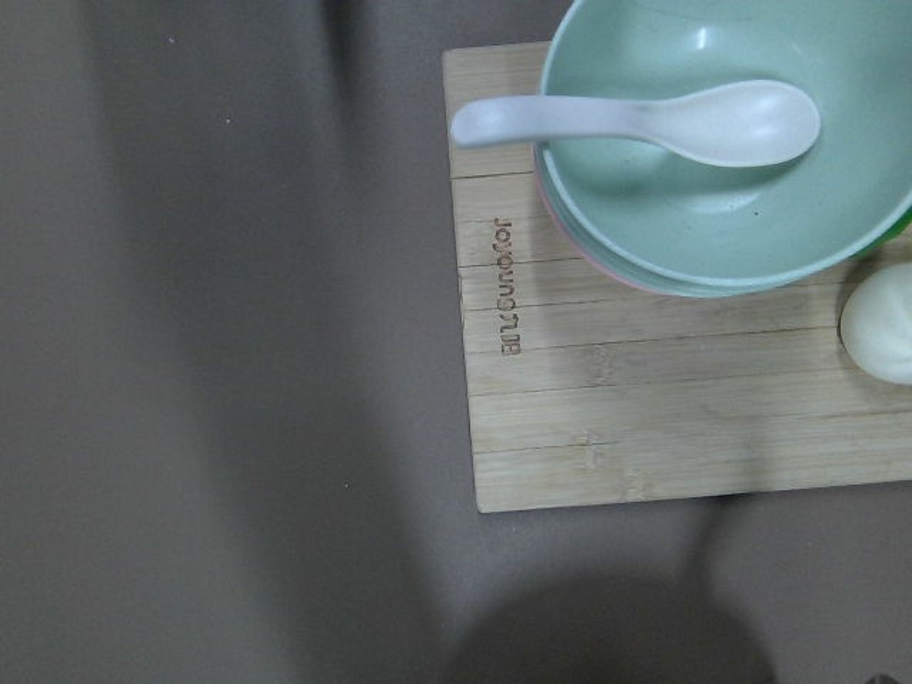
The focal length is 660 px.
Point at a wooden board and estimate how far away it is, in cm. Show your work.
Pixel: (622, 392)
Endpoints: (463, 330), (843, 303)
Apparent size = √((843 − 463)² + (330 − 303)²) = 381 px
Real size ≈ 19.7 cm
Distance = focal length × real size / apparent size = 660 × 19.7 / 381 = 34.1 cm
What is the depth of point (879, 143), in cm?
24.3
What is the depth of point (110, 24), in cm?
34.3
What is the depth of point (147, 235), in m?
0.353
